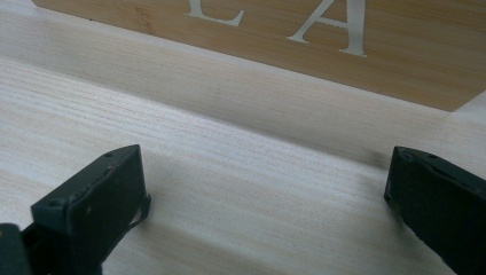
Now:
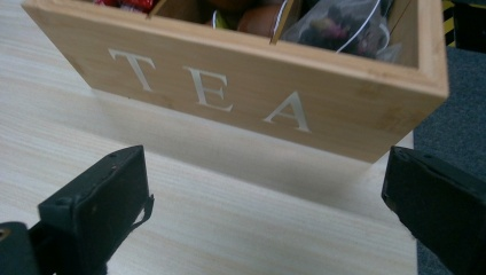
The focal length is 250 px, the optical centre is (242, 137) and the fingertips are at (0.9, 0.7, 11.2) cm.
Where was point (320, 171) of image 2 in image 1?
[373, 120]
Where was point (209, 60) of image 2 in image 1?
out of view
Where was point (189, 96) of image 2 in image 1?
[176, 3]
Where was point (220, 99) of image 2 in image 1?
[223, 4]
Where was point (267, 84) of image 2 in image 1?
out of view
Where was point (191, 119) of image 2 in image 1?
[180, 48]
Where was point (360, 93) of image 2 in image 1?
out of view
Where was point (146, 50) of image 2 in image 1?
out of view
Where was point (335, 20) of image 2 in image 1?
out of view
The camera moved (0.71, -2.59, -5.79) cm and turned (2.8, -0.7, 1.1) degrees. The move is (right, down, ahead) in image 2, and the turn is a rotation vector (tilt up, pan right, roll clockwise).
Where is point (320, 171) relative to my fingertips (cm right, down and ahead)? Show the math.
Match in image 1: (373, 120)
Lens distortion: small
Corrected for the turn = (373, 120) rotated by (-2.8, 0.7, -1.1) degrees = (376, 130)
Shift in x = 376 − 320 = 56 px
Pixels from centre = 376 − 242 = 134 px
Depth = (focal length × move right − pixels from centre × move ahead) ÷ shift = (250 × 0.71 − 134 × (-5.79)) ÷ 56 = (177.5 − (-775.86)) ÷ 56 = 953.36 ÷ 56 = 17.0 cm
Right of the camera = (x − centre x) × depth ÷ focal length = (320 − 242) × 17.0 ÷ 250 = 5.3 cm
Down from the camera = (y − centre y) × depth ÷ focal length = (171 − 137) × 17.0 ÷ 250 = 2.3 cm
Offset = (right, down, depth) − fingertips = (5.3, 2.3, 17.0) − (0.9, 0.7, 11.2) = (4.4, 1.6, 5.8) cm
Between the fingers? no
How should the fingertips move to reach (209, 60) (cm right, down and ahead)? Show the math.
Match in image 1: out of view, so can't triangulate
Depth by eye ≈ 13.3 cm
Right of the camera = (x − centre x) × depth ÷ focal length = (209 − 242) × 13.3 ÷ 250 = -1.8 cm
Down from the camera = (y − centre y) × depth ÷ focal length = (60 − 137) × 13.3 ÷ 250 = -4.1 cm
Offset = (right, down, depth) − fingertips = (-1.8, -4.1, 13.3) − (0.9, 0.7, 11.2) = (-2.7, -4.8, 2.1) cm
Between the fingers? no
